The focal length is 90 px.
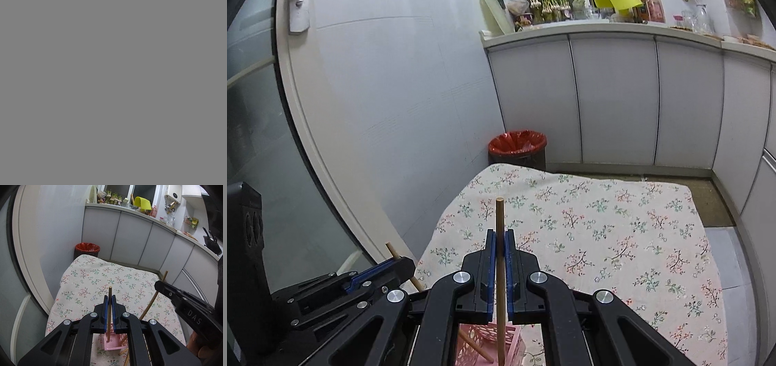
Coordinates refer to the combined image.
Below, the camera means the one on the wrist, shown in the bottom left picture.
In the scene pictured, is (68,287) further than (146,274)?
No

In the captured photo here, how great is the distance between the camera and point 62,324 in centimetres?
5.9

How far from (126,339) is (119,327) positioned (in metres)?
0.203

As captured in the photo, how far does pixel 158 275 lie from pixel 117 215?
1.053 m

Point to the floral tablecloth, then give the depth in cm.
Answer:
(97, 279), 44.6 cm

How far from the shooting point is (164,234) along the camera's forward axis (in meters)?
0.843

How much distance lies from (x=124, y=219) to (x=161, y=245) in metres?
0.584

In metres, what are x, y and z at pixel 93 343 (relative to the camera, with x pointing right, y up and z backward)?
(-0.053, -0.217, -0.217)

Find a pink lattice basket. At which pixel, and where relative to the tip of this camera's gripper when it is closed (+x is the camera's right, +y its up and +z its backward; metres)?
(111, 345), offset (0.006, -0.191, -0.087)

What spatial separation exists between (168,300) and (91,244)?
91.1cm

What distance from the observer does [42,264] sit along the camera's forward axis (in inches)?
13.59

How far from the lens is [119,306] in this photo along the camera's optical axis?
0.091 meters

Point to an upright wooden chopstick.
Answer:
(109, 310)

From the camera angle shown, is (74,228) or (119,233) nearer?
(74,228)

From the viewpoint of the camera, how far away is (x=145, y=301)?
395 millimetres

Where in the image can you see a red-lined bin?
(88, 250)

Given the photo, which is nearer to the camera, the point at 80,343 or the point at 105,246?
the point at 80,343

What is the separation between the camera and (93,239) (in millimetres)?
942

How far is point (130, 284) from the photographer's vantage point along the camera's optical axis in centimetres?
47.2

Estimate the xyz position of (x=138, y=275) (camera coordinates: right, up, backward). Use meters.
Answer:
(0.189, 0.013, -0.551)

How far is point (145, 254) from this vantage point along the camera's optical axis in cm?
105.4
